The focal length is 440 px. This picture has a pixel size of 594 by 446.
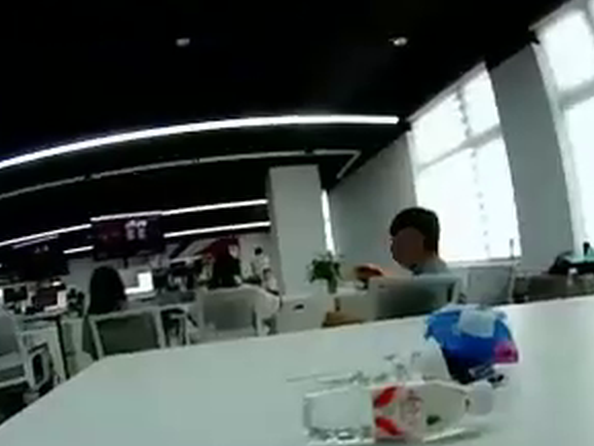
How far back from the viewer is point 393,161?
6.332m

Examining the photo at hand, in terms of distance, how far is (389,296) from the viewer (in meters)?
1.965

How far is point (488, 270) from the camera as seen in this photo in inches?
117.66

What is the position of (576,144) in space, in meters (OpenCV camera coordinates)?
(2.216, -0.769, 2.970)

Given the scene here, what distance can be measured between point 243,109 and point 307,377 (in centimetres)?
481.4

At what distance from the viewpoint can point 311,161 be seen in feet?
21.734

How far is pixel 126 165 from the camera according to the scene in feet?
18.292

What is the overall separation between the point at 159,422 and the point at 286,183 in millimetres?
5886

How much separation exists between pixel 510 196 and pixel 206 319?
10.127ft

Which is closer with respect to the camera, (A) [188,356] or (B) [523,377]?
(B) [523,377]

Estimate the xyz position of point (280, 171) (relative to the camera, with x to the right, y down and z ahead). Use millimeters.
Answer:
(-236, -755, 6332)

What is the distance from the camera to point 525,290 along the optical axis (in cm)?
303.7

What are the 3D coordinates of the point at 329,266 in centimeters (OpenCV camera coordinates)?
(32.7, 42.9, 433.6)

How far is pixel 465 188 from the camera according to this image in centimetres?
473.0

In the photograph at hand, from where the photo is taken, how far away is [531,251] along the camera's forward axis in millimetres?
3529

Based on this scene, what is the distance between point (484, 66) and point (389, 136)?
2187 millimetres

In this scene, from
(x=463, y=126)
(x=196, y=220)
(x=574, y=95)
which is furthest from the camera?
(x=196, y=220)

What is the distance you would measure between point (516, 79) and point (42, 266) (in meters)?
5.190

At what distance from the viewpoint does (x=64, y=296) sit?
4.100 m

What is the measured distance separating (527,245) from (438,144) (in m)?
2.079

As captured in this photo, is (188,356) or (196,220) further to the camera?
(196,220)

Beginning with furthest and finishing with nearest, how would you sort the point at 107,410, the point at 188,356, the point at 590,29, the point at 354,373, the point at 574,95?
the point at 574,95 → the point at 590,29 → the point at 188,356 → the point at 354,373 → the point at 107,410

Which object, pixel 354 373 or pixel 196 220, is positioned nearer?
pixel 354 373
